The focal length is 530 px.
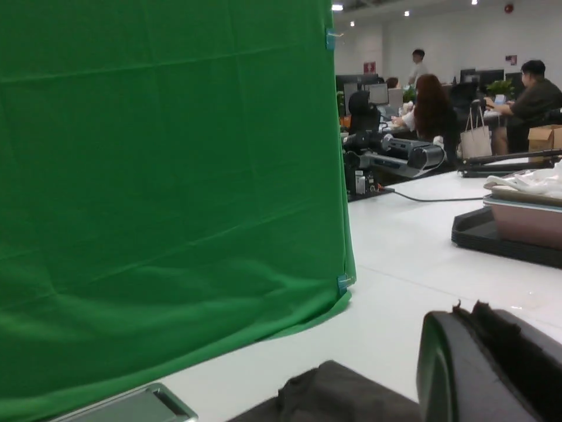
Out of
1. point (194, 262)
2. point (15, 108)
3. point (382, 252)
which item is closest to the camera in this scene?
point (15, 108)

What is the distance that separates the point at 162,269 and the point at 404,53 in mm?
6909

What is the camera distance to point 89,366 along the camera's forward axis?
0.680m

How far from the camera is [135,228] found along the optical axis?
708 mm

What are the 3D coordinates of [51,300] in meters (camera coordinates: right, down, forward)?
(-0.284, 0.111, 0.648)

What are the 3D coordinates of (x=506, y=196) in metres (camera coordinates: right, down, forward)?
(0.500, -0.033, 1.194)

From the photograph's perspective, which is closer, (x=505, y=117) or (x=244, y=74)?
(x=244, y=74)

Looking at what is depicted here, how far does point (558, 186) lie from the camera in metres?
1.113

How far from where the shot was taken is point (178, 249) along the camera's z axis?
2.466ft

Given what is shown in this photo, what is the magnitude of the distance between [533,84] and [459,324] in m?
5.609

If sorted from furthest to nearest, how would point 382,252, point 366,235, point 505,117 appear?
point 505,117 → point 366,235 → point 382,252

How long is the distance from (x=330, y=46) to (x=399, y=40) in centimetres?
660.2

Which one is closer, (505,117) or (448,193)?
(448,193)

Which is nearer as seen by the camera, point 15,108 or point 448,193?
point 15,108

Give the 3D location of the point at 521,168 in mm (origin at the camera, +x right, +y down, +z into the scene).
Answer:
(917, -162, 2060)

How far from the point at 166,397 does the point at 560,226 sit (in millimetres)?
837

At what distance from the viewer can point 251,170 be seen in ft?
2.664

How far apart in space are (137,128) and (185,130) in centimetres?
7.0

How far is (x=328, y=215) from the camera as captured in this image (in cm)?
92.1

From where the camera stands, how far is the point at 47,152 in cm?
63.0

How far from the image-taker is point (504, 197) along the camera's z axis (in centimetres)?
120.0

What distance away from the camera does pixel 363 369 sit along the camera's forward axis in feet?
2.418

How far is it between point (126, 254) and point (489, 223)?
37.38 inches
